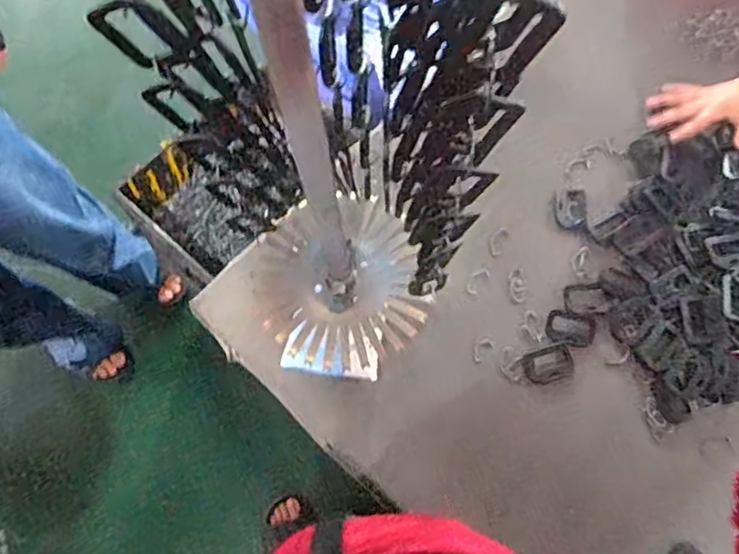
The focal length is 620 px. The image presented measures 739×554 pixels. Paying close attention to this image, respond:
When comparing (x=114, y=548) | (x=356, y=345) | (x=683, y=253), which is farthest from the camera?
(x=114, y=548)

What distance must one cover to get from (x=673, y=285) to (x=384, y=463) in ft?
1.411

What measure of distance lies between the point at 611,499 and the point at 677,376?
172mm

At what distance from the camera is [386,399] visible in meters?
0.758

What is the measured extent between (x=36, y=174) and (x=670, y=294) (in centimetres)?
90.5

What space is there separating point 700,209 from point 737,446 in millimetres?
307

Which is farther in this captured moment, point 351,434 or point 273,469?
point 273,469

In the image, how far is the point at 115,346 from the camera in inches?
53.98

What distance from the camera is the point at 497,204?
847 mm

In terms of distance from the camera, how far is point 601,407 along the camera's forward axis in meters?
0.761

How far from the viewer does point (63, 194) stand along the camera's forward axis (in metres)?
1.007

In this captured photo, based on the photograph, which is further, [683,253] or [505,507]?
[683,253]

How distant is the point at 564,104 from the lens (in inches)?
35.59

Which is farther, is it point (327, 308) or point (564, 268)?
point (564, 268)

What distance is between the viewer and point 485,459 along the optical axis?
74.8cm

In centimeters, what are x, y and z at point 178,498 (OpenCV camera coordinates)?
(-44.6, 51.6, 146.0)

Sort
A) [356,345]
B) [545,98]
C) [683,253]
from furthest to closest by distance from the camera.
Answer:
[545,98]
[683,253]
[356,345]

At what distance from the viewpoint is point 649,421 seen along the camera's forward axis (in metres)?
0.751

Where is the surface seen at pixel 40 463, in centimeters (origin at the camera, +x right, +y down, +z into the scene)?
(-79.7, 45.1, 151.2)

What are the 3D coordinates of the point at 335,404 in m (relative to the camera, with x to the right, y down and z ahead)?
(-0.042, 0.155, 0.760)

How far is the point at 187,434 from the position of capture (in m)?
1.484

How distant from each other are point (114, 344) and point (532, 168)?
977mm

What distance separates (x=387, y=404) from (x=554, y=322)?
237mm
